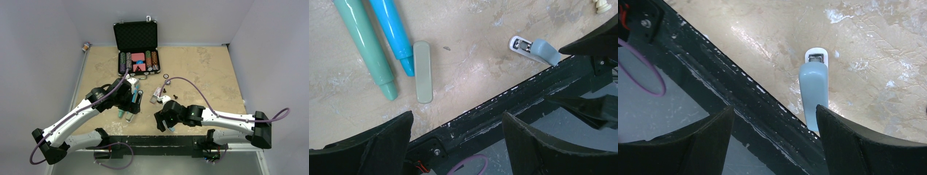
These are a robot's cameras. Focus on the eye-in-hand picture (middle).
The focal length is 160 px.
[request] For alignment with the green marker at pixel x=367, y=47, what lateral step should the arm take? [cm] No need to be exact. Write numbers in words.
[reply] Left: fourteen centimetres
[request] Sighting down the gripper, is the tiny grey fleck at pixel x=446, y=48 within 3 centimetres of that line? (Y/N)
[reply] N
[request] distance from fingertips to the sage-green bar at pixel x=423, y=71? [cm] No need to be exact. Write numbers in words.
[reply] Thirteen centimetres
[request] Find the left/right offset of the blue marker at pixel x=393, y=33 relative to the tips of the gripper. [cm] No need to be exact. Write numbers in words.
[reply] Left: eleven centimetres
[request] tcp to the blue marker at pixel x=393, y=33 along the approach axis, how far
[cm] No need to be exact. Write numbers in words.
[reply] Fifteen centimetres
[request] If we only count the gripper's forward direction, how far is the green marker at pixel x=367, y=47 from the fingertips? [cm] No need to be exact. Write numbers in words.
[reply] Thirteen centimetres
